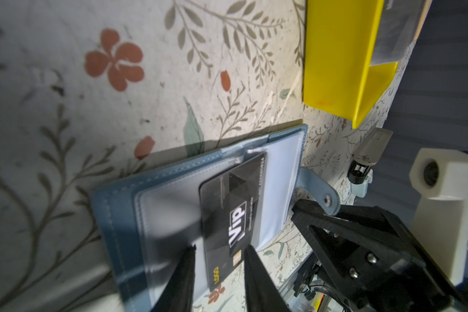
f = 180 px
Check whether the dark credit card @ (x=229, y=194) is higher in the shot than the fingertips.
Yes
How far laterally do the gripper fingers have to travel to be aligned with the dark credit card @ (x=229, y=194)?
Right 7 mm
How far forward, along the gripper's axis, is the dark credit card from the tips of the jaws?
~18 mm
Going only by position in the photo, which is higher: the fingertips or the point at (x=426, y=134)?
The point at (x=426, y=134)
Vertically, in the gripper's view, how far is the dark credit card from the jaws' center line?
Up 24 mm
